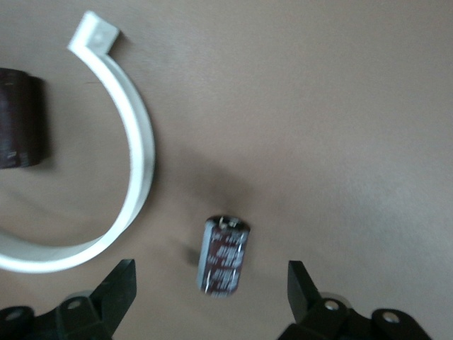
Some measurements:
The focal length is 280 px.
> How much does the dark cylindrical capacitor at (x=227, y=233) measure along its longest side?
Around 5.4 cm.
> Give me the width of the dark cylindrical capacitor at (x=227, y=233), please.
Around 2.7 cm.
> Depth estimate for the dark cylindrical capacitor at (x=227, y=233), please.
Around 17.5 cm.
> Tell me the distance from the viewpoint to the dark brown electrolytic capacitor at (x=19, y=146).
Around 17.5 cm.
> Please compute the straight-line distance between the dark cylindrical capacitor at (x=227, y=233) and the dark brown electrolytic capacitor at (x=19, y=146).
Around 14.5 cm.
